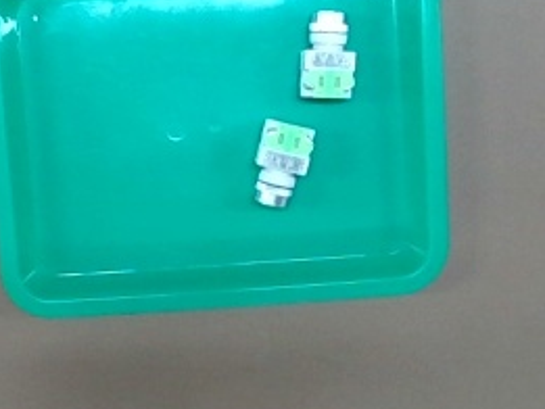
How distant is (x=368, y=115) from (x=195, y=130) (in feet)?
0.43

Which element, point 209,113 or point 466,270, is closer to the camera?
point 209,113

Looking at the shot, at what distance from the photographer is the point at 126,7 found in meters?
0.59

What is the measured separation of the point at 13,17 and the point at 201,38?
0.14 metres

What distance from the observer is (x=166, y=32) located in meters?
0.59

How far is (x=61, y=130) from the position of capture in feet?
1.97

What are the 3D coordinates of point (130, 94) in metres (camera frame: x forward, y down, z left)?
(0.601, -0.083, 0.108)

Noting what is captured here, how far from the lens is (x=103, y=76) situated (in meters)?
0.60

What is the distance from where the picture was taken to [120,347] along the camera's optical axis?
642mm

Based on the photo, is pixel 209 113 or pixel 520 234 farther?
pixel 520 234

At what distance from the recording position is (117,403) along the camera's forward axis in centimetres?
65.2

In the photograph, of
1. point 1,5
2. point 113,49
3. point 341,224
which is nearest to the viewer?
point 1,5

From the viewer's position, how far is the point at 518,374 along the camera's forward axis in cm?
67.9

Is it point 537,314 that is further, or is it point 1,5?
point 537,314

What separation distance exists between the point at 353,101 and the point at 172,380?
0.26 m

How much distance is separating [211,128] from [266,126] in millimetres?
43

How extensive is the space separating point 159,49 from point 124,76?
0.110ft

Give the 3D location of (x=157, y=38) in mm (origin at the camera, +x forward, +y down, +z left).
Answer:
(595, -125, 87)

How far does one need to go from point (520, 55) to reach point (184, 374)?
1.178 ft

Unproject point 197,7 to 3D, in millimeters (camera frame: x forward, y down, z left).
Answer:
(594, -148, 57)

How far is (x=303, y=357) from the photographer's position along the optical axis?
25.93 inches

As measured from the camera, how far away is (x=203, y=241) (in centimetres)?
62.9

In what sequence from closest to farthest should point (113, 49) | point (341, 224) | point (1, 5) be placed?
point (1, 5)
point (113, 49)
point (341, 224)
